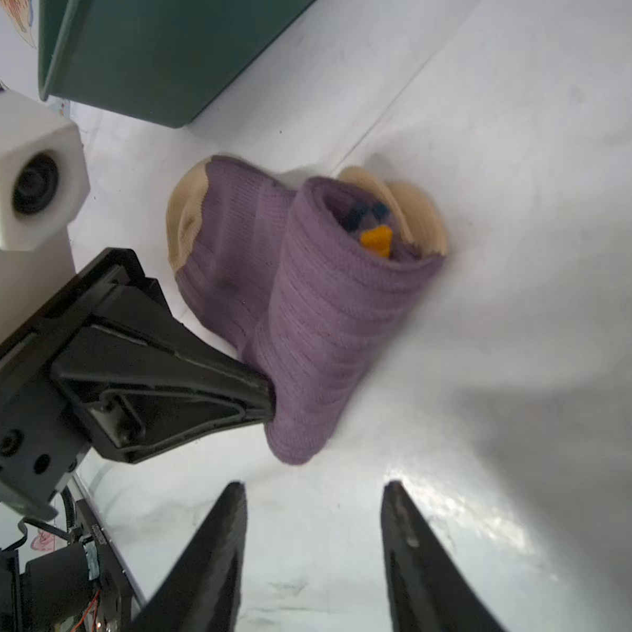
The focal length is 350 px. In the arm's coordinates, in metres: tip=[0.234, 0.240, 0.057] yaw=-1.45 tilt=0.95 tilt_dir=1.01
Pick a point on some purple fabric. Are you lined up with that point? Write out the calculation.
Purple fabric: at (282, 284)
Going straight down, the gripper lands at: (401, 455)
Error right in the image ≈ -0.022 m
Error up in the image ≈ 0.057 m
Image right, in the arm's axes = (cos(yaw), sin(yaw)) = (cos(-1.45), sin(-1.45)) = (0.121, -0.993)
Image up, in the arm's axes = (-sin(yaw), cos(yaw)) = (0.993, 0.121)
Move = error right * image right + error up * image up = -0.022 * (0.121, -0.993) + 0.057 * (0.993, 0.121) = (0.054, 0.029) m
Target = tip + move = (0.234, 0.240) + (0.054, 0.029) = (0.288, 0.269) m
Length of the move = sqrt(0.054^2 + 0.029^2) = 0.061 m
Lined up (within 0.02 m)? 0.061 >= 0.02, so no
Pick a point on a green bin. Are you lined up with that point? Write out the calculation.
Green bin: at (145, 60)
Going straight down, the gripper lands at: (401, 455)
Error right in the image ≈ -0.111 m
Error up in the image ≈ 0.172 m
Image right, in the arm's axes = (cos(yaw), sin(yaw)) = (cos(-1.45), sin(-1.45)) = (0.121, -0.993)
Image up, in the arm's axes = (-sin(yaw), cos(yaw)) = (0.993, 0.121)
Move = error right * image right + error up * image up = -0.111 * (0.121, -0.993) + 0.172 * (0.993, 0.121) = (0.157, 0.131) m
Target = tip + move = (0.234, 0.240) + (0.157, 0.131) = (0.391, 0.371) m
Length of the move = sqrt(0.157^2 + 0.131^2) = 0.204 m
Lined up (within 0.02 m)? 0.204 >= 0.02, so no
